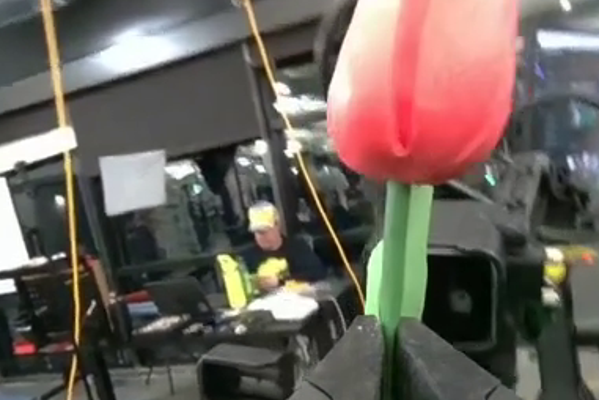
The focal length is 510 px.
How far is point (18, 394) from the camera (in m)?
3.754
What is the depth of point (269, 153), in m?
3.338
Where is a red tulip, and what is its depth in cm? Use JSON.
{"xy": [422, 88], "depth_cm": 8.6}
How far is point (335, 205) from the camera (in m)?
3.381
